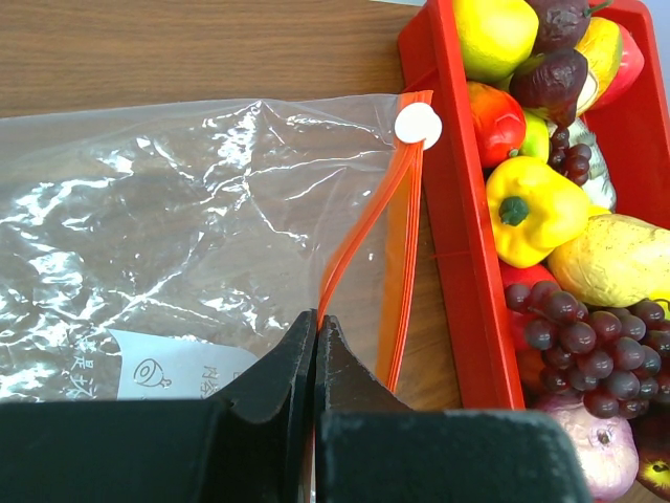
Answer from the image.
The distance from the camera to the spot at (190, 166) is 0.280 meters.
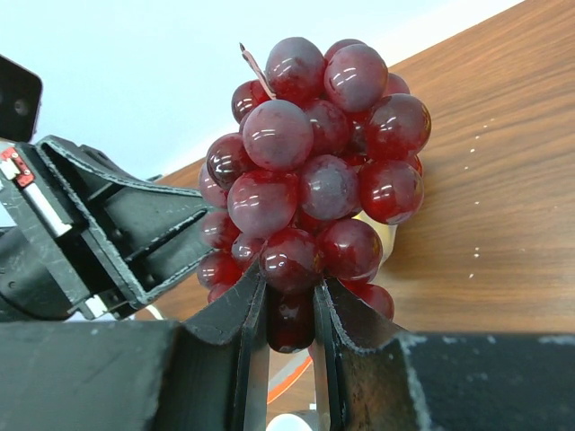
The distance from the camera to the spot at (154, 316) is 0.635 meters.
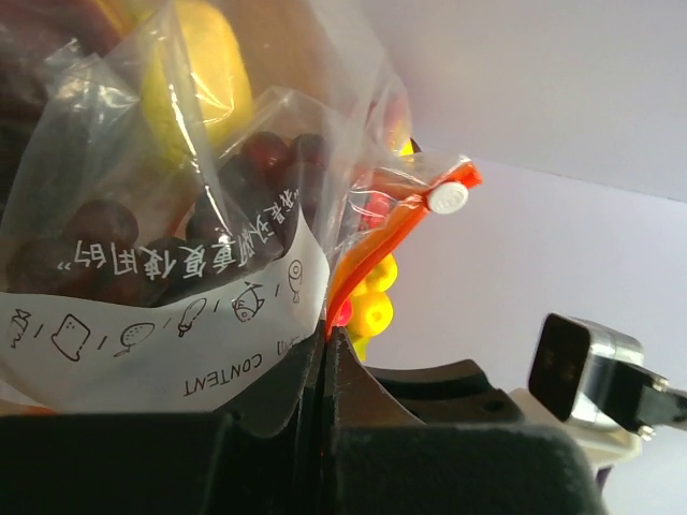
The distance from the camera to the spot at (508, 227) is 0.775 meters.
